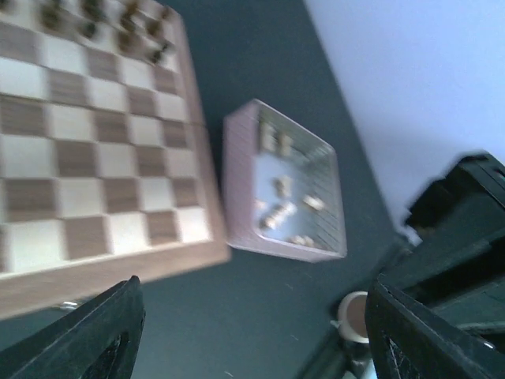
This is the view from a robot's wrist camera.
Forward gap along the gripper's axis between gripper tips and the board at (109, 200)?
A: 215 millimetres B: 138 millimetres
B
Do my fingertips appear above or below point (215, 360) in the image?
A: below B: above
B
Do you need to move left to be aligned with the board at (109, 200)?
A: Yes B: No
A
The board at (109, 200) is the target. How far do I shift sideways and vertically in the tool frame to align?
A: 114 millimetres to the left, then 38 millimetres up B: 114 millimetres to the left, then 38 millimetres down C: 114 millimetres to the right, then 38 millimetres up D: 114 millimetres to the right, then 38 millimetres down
B
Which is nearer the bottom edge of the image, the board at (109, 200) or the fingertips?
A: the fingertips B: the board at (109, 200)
A
